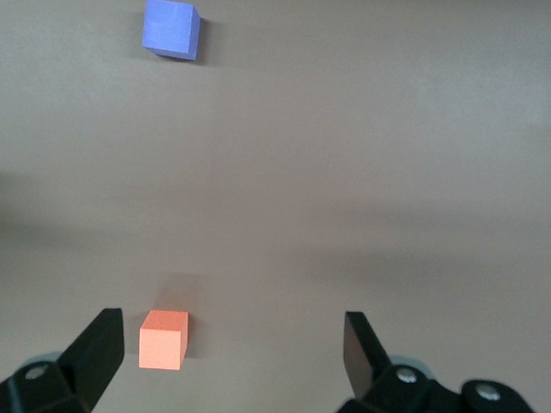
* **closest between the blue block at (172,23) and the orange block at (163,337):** The blue block
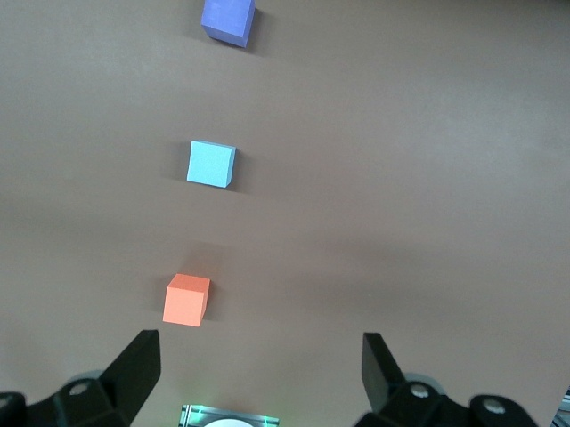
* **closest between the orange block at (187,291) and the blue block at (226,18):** The blue block
